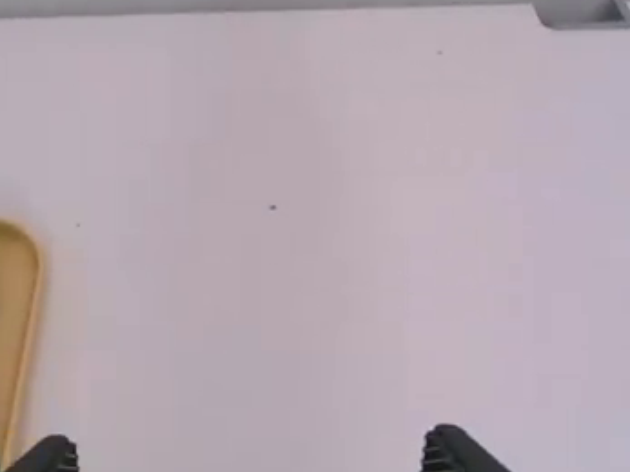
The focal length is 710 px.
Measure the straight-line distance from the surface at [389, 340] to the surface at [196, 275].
10.0 cm.
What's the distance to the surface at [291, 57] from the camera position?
46.6 cm.
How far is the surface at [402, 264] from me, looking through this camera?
37.0 cm.
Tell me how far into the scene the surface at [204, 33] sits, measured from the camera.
47.7 cm.
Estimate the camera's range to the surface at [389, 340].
34.3 cm.
